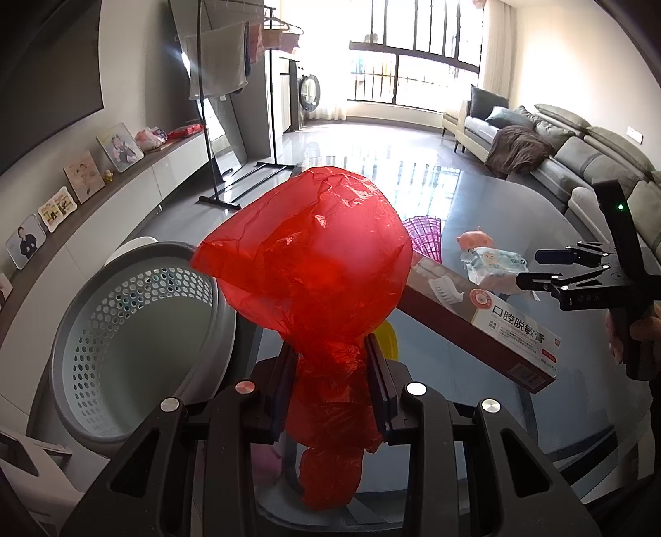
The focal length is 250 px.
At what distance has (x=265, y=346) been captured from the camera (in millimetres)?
219

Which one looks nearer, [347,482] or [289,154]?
[347,482]

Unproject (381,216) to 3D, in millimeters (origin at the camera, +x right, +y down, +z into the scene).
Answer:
(20, -24, 97)

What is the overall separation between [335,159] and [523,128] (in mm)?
1498

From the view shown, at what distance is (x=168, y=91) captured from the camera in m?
1.002

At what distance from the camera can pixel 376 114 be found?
2805mm

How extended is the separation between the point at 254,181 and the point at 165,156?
0.645 meters

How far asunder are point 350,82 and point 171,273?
356.1cm

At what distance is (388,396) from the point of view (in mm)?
74

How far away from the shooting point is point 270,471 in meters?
0.139

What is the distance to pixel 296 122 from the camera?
240.2 cm

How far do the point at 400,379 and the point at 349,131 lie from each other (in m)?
2.945

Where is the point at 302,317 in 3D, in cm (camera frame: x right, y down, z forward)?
(-1.0, 1.5, 9.0)

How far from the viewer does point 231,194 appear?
133.7 cm

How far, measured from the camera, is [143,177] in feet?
2.572

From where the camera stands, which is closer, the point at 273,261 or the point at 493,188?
the point at 273,261

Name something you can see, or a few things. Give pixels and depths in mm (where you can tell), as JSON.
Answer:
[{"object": "grey perforated basket", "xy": [83, 310]}, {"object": "puffed red plastic bag", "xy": [314, 264], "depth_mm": 86}, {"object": "pack", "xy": [492, 264], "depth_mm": 249}]

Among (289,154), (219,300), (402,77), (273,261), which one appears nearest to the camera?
(273,261)
